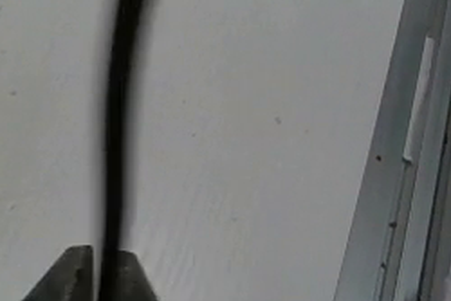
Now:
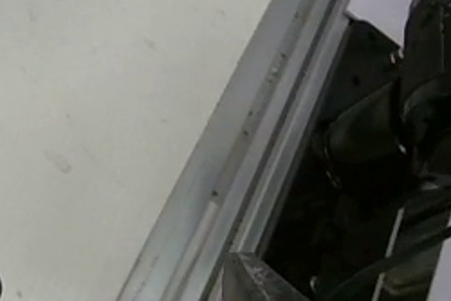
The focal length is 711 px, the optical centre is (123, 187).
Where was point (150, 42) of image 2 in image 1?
out of view
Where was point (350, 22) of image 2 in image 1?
out of view
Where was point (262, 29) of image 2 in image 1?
out of view
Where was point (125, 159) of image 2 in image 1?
out of view
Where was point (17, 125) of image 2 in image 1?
out of view
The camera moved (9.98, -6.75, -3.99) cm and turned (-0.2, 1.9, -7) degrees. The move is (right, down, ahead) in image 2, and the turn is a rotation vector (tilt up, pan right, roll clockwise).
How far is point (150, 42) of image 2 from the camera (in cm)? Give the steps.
In image 1: out of view, so can't triangulate
Depth ≈ 38.9 cm
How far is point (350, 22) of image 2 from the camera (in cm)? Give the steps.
In image 1: out of view, so can't triangulate
Depth ≈ 46.1 cm
